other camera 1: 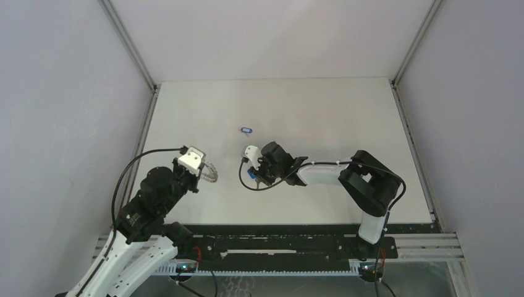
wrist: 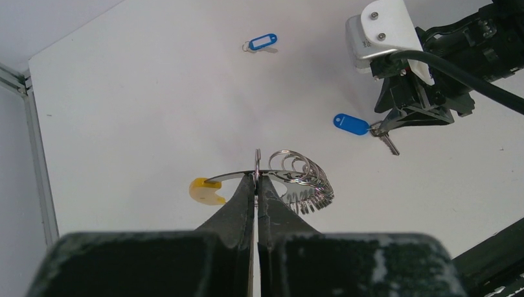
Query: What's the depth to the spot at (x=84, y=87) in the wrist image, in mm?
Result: 524 mm
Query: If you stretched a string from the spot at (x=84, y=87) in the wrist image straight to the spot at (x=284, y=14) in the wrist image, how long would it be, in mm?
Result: 396 mm
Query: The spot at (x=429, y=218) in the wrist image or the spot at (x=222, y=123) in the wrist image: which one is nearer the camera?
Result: The spot at (x=429, y=218) in the wrist image
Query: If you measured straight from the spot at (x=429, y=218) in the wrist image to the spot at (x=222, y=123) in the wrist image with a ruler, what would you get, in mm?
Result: 302 mm
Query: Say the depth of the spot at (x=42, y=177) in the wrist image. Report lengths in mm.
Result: 488 mm
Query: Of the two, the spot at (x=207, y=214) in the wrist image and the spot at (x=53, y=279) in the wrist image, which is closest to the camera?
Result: The spot at (x=53, y=279) in the wrist image
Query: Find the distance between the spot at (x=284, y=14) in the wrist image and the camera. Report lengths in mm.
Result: 479 mm
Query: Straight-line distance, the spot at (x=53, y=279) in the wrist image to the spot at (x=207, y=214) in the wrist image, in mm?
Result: 366 mm
